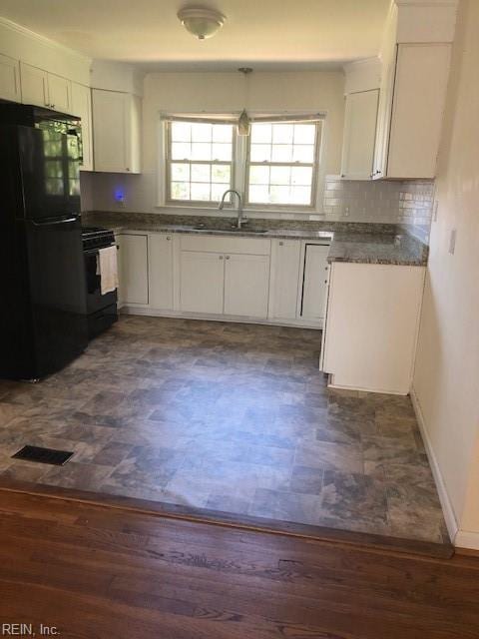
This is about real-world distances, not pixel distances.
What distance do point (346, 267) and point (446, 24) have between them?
1496mm

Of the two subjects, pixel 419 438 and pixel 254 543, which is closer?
pixel 254 543

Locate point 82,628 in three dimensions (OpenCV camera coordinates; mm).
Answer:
(-487, 958, 1516)

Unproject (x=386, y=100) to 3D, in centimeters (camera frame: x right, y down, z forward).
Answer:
(99, -148, 330)

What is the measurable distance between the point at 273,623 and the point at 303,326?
349cm

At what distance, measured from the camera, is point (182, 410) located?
3012 millimetres

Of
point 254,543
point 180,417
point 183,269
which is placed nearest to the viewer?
point 254,543

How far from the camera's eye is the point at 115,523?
198 cm

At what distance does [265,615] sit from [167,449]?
1109 mm

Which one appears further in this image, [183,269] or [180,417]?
[183,269]

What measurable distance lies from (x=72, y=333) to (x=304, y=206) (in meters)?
2.76

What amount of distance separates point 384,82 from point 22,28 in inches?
107

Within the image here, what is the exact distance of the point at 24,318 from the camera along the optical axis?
3217mm

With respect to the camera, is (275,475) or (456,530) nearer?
(456,530)

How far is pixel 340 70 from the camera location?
15.4ft

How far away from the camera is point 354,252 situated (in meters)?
3.45

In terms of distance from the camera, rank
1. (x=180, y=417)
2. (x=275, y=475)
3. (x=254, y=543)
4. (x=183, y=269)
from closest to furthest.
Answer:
(x=254, y=543) < (x=275, y=475) < (x=180, y=417) < (x=183, y=269)

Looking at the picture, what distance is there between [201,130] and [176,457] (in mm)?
3841

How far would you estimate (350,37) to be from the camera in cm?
367

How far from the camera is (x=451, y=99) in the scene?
278cm

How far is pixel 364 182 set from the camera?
195 inches

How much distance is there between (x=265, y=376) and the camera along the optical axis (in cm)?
361

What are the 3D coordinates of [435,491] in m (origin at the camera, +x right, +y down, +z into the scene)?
(0.91, 0.79, 2.26)
